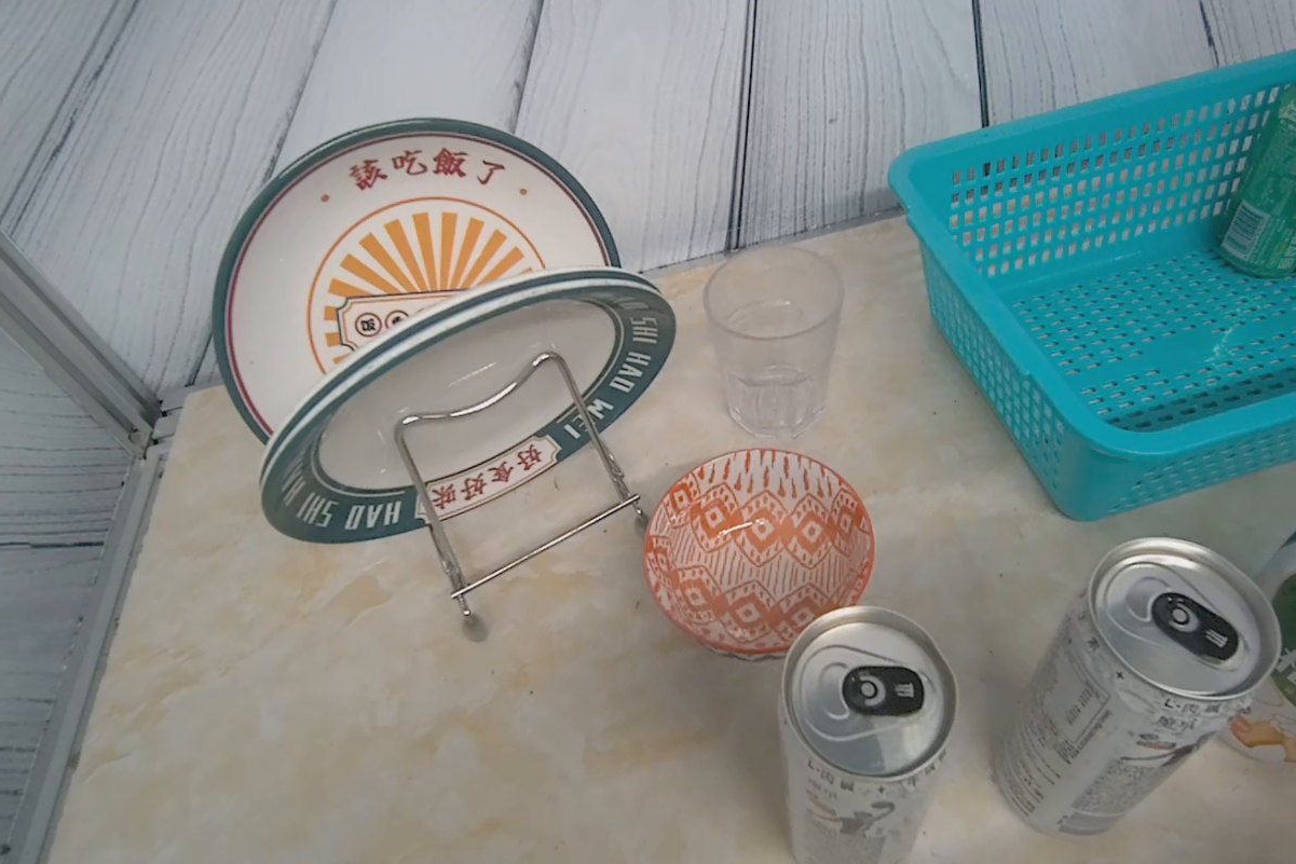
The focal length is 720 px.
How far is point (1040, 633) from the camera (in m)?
0.374
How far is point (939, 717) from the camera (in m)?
0.217
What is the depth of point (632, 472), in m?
0.464
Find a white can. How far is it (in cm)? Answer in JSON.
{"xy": [1161, 658], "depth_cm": 22.0}
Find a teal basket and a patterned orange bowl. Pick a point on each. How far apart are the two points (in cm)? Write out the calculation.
Teal basket: pixel (1161, 370), depth ≈ 46.6 cm
Patterned orange bowl: pixel (758, 532), depth ≈ 40.7 cm
Gap across the image ≈ 28.0 cm
Depth gap = 46.6 − 40.7 = 5.9 cm
Straight-line distance = √(gap across the image² + depth gap²) = √(28.0² + 5.9²) = 28.6 cm
